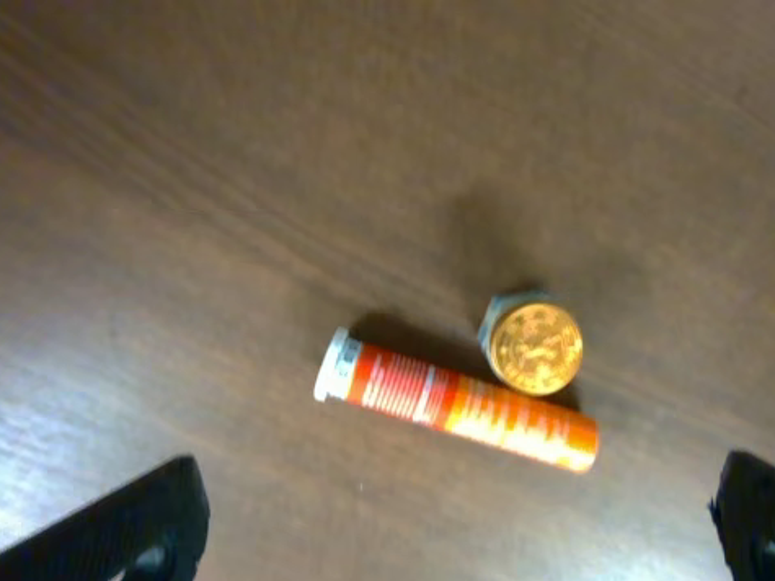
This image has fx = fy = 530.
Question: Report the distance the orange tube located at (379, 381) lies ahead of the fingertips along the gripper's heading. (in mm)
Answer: ~131 mm.

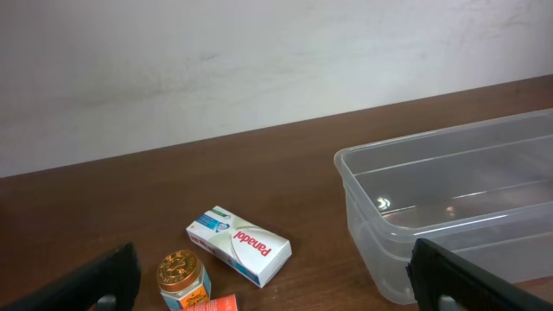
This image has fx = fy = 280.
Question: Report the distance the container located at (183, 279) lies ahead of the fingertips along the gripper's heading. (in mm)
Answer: ~97 mm.

